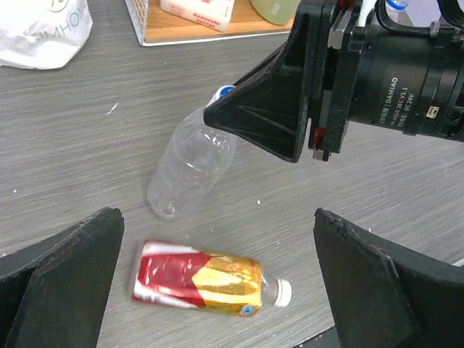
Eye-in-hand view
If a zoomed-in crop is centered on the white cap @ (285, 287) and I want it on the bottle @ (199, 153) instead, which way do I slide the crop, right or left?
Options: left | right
left

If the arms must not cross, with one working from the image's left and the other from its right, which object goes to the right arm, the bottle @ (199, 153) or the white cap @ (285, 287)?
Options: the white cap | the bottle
the white cap

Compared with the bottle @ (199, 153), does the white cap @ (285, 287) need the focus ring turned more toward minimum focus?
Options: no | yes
no

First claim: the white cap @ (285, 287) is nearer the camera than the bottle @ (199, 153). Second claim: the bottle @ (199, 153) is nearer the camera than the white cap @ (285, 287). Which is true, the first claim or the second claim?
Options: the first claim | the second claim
the second claim

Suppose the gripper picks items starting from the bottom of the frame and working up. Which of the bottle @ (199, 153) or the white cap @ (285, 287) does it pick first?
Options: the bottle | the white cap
the white cap

